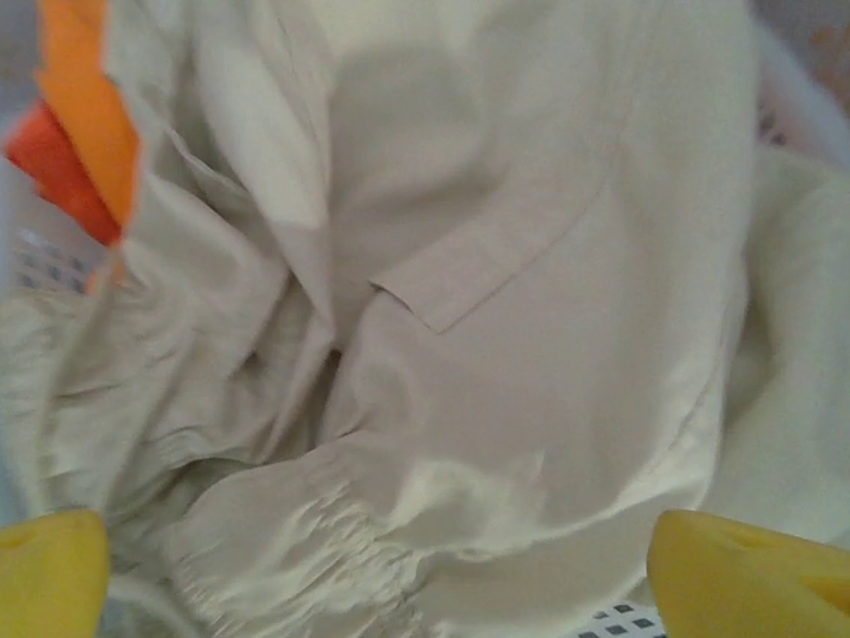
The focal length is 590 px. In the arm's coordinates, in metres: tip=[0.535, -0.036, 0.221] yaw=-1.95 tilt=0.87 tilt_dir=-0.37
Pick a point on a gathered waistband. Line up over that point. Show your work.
Gathered waistband: at (297, 563)
Where the gripper would land: (380, 552)
Offset right in the picture ~ -0.020 m
Offset up in the picture ~ -0.002 m
Picture right, in the arm's axes = (cos(yaw), sin(yaw)) = (cos(-1.95), sin(-1.95)) = (-0.370, -0.929)
Picture up, in the arm's axes = (-sin(yaw), cos(yaw)) = (0.929, -0.370)
Move = offset right * picture right + offset up * picture up = -0.020 * (-0.370, -0.929) + (-0.002) * (0.929, -0.370) = (0.006, 0.019) m
New position = tip + move = (0.535, -0.036) + (0.006, 0.019) = (0.541, -0.017) m
Distance to move = sqrt(0.006**2 + 0.019**2) = 0.01992 m
Lined up before the move (within 0.02 m)? 0.01992 < 0.02, so yes
